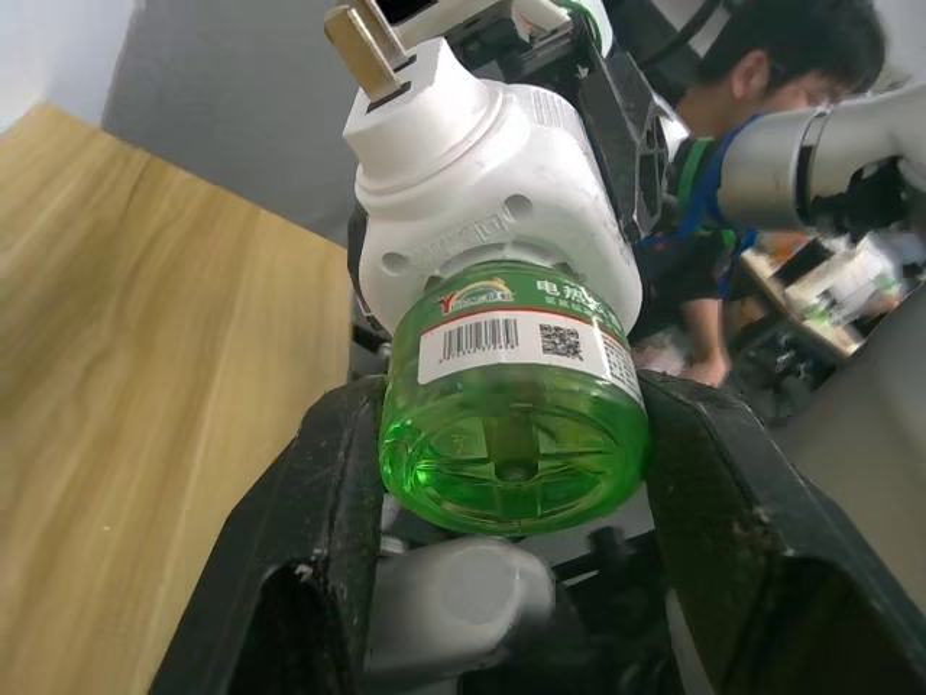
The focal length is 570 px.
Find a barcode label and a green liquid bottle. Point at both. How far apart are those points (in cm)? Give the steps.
Barcode label: pixel (494, 333), depth ≈ 7.9 cm
Green liquid bottle: pixel (515, 433), depth ≈ 8.0 cm
Difference in the image plane ≈ 1.4 cm
Depth difference = 8.0 − 7.9 = 0.1 cm
Straight-line distance = √(difference in the image plane² + depth difference²) = √(1.4² + 0.1²) = 1.4 cm
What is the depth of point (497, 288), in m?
0.09
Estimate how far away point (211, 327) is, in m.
0.40
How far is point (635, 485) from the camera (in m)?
0.09
